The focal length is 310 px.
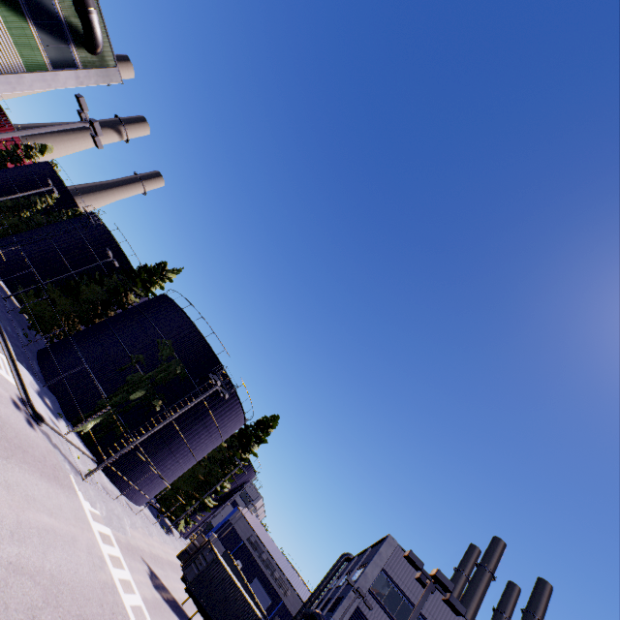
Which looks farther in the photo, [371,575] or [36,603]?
[371,575]

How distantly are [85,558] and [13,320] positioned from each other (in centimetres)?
2384

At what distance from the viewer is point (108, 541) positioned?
17891 millimetres

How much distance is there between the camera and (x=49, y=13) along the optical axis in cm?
1914

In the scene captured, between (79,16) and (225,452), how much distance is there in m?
43.1

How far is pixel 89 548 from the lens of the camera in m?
15.1

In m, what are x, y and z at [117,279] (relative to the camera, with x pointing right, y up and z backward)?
(-23.07, 3.66, -37.19)

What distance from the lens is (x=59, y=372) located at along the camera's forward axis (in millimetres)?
25984

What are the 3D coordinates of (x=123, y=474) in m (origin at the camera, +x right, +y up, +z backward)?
(-15.60, -13.74, -25.94)

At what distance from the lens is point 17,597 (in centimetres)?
901

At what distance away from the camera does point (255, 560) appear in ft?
209

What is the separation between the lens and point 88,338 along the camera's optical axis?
2892 cm

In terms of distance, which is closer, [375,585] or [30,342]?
[375,585]

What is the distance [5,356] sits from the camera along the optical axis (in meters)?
20.6

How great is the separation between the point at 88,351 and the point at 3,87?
19381mm

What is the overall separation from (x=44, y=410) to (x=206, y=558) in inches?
605

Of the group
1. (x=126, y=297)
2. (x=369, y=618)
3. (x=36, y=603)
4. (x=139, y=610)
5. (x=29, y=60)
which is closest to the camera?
(x=36, y=603)

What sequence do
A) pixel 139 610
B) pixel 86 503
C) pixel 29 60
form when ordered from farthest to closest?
pixel 29 60 → pixel 86 503 → pixel 139 610

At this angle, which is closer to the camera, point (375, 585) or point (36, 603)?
point (36, 603)

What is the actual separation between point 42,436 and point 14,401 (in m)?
2.55

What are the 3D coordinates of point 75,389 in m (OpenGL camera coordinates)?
(-19.18, -6.53, -25.31)

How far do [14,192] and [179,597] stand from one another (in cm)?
5819

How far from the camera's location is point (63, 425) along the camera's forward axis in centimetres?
2206
